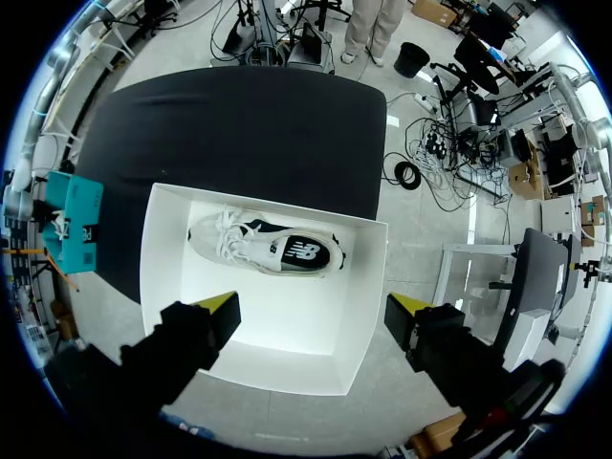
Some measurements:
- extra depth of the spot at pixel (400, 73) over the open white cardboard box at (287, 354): 908mm
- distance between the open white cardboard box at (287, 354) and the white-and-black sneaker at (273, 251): 253mm
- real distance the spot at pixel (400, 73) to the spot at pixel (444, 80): 577mm
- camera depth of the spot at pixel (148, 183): 387mm
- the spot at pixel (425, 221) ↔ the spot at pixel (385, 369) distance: 1099mm
